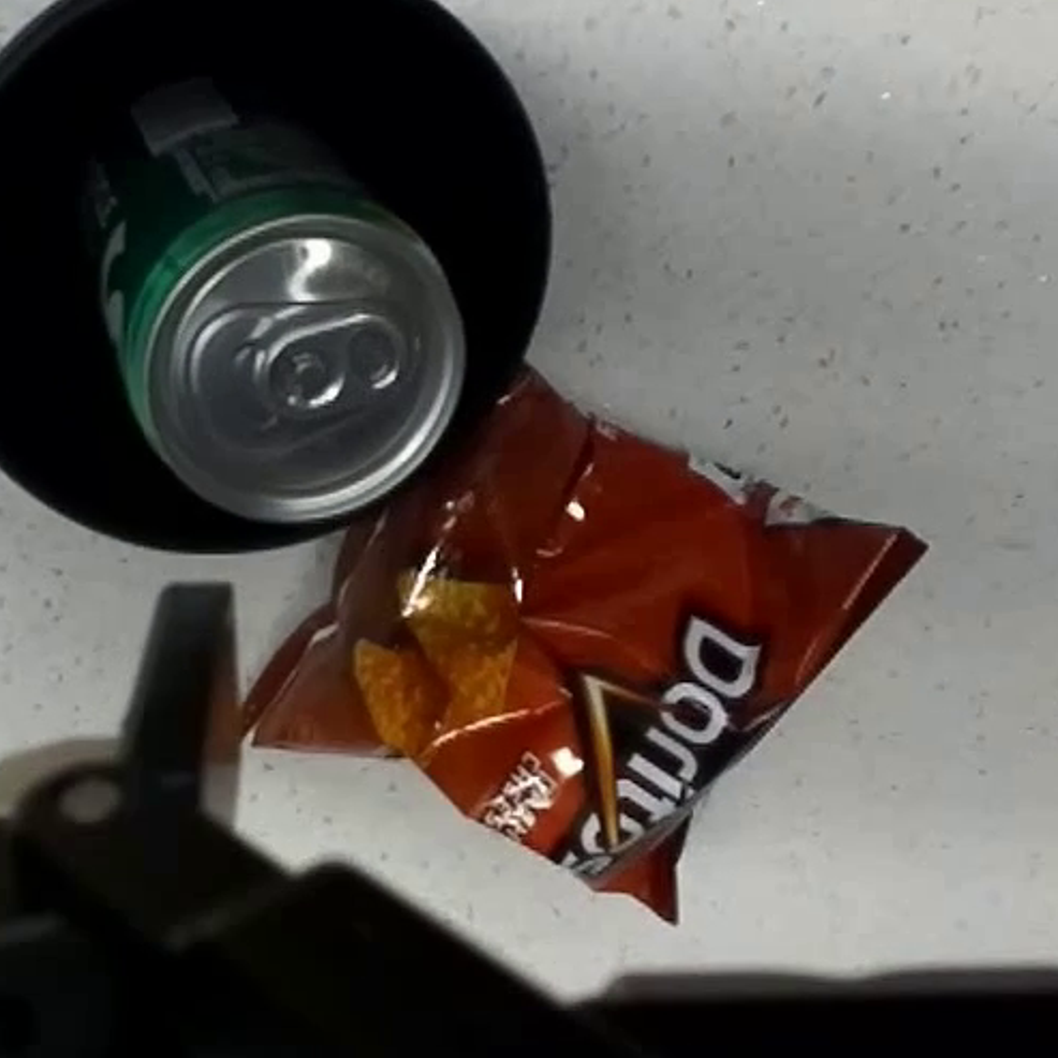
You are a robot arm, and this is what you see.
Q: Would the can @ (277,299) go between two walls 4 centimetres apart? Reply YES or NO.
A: NO
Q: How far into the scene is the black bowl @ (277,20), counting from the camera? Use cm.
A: That's 29.2 centimetres.
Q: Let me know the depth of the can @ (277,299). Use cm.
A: Somewhere near 25.0 centimetres.
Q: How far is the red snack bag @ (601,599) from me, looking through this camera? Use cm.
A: About 38.0 centimetres.
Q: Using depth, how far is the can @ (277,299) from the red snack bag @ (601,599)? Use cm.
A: Close to 15.9 centimetres.
